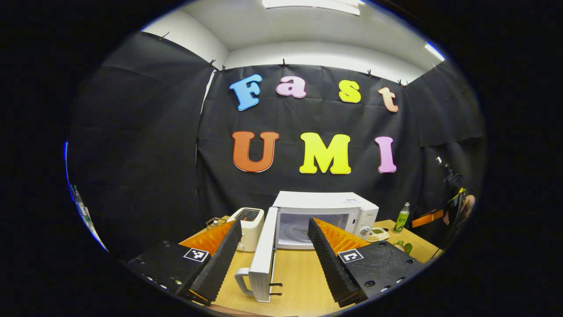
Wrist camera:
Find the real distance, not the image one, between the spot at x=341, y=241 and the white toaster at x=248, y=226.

about 42.3 cm

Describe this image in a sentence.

A fisheye view from a gripper with two orange and black fingers facing an open white microwave on a wooden table, with colorful letters spelling "Fast UMI" on a black curtain behind.

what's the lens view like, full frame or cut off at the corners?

Circular fisheye, black corners

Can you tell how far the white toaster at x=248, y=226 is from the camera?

about 42.8 cm

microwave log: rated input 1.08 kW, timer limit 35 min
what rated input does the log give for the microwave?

The microwave's rated input is 1.08 kW.

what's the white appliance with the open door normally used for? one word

Heating

